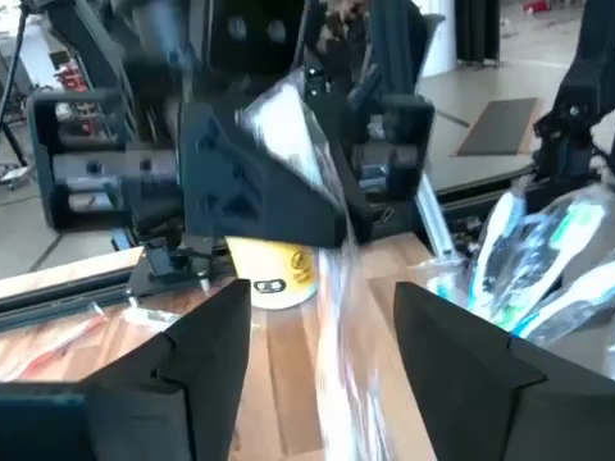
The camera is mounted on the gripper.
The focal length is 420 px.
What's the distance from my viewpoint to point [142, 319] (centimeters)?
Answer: approx. 55.3 centimeters
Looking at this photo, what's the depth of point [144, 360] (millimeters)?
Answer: approx. 65 millimeters
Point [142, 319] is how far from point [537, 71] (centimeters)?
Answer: approx. 464.8 centimeters
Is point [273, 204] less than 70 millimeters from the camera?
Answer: nope
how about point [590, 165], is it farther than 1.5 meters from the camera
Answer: nope
